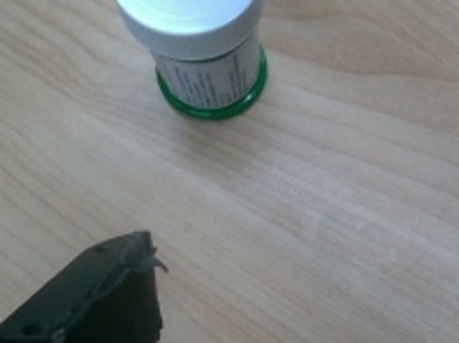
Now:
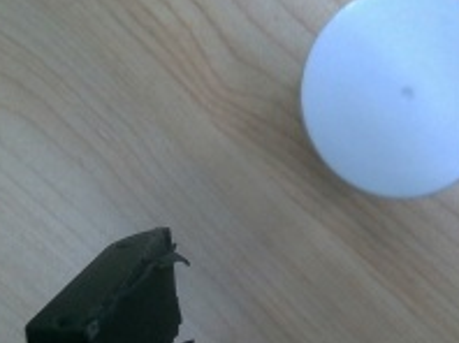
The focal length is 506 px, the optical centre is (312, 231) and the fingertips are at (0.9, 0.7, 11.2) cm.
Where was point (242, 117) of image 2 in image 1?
[111, 103]
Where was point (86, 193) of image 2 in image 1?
out of view
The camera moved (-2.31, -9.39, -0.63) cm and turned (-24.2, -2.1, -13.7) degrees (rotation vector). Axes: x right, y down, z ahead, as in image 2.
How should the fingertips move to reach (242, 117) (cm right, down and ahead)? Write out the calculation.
In image 1: (111, 103)
Lens distortion: small
Without the rotation = (111, 103) rotated by (24.2, 2.1, 13.7) degrees = (158, -223)
Shift in y = -223 - 117 = -340 px
Pixels from centre = -223 - 231 = -454 px
Depth = (focal length × move down - pixels from centre × move ahead) / shift = (506 × (-9.39) - (-454) × (-0.63)) / (-340) = (-4751.34 - 286.02) / (-340) = -5037.36 / (-340) = 14.8 cm
Right of the camera = (x - centre x) × depth / focal length = (242 - 312) × 14.8 / 506 = -2.0 cm
Down from the camera = (y - centre y) × depth / focal length = (117 - 231) × 14.8 / 506 = -3.3 cm
From the fingertips = (right, down, depth) - fingertips = (-2.0, -3.3, 14.8) - (0.9, 0.7, 11.2) = (-2.9, -4.0, 3.6) cm
Between the fingers? no
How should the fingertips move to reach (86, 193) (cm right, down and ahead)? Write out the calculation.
In image 1: out of view, so can't triangulate
Depth by eye ≈ 15.2 cm
Right of the camera = (x - centre x) × depth / focal length = (86 - 312) × 15.2 / 506 = -6.8 cm
Down from the camera = (y - centre y) × depth / focal length = (193 - 231) × 15.2 / 506 = -1.1 cm
From the fingertips = (right, down, depth) - fingertips = (-6.8, -1.1, 15.2) - (0.9, 0.7, 11.2) = (-7.7, -1.8, 4.0) cm
Between the fingers? no
